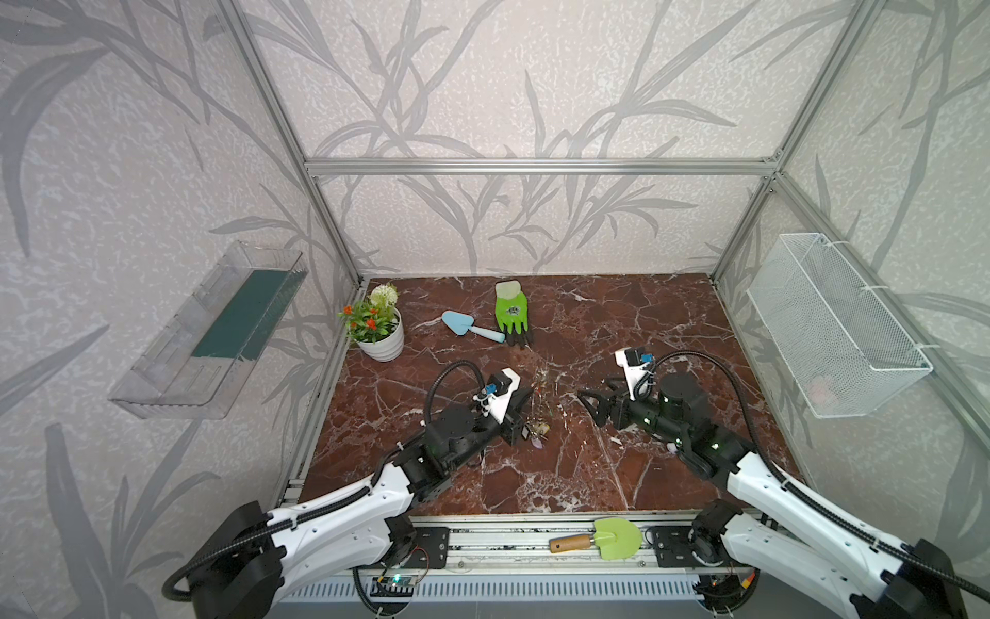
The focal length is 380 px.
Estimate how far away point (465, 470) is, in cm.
85.1
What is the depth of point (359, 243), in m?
1.166
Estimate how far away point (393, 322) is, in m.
1.006
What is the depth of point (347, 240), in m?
1.152
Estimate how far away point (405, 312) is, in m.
1.142
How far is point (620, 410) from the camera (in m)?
0.667
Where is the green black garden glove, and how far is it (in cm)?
(511, 302), 115.3 cm
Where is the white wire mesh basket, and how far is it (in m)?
(841, 361), 0.778 m
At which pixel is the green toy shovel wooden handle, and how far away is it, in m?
(619, 533), 0.761 m
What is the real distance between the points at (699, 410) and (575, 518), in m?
0.401
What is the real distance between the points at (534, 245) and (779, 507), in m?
0.881
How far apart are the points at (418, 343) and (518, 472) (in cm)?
44.8
